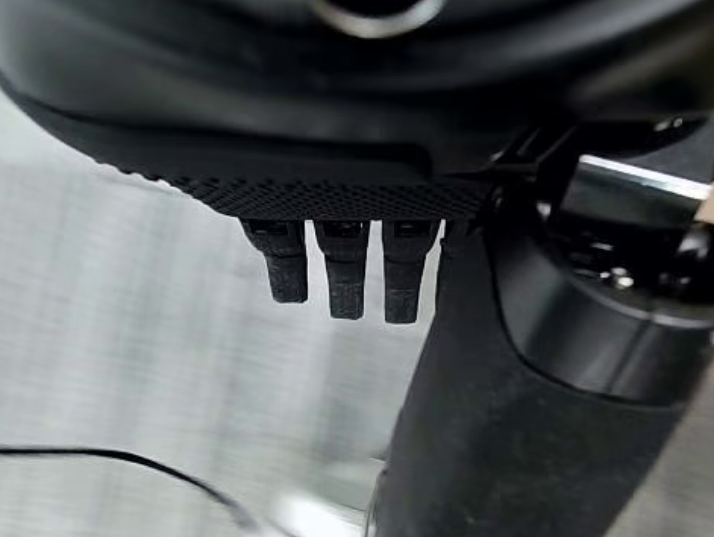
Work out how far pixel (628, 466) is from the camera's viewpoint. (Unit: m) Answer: 0.060 metres
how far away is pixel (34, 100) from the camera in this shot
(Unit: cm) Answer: 5.8 centimetres
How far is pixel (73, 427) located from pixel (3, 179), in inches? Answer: 13.3 inches
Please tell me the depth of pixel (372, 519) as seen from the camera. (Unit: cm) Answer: 10.9 centimetres
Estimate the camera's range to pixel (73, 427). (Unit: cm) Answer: 54.8 centimetres
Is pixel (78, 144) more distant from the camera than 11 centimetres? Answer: no
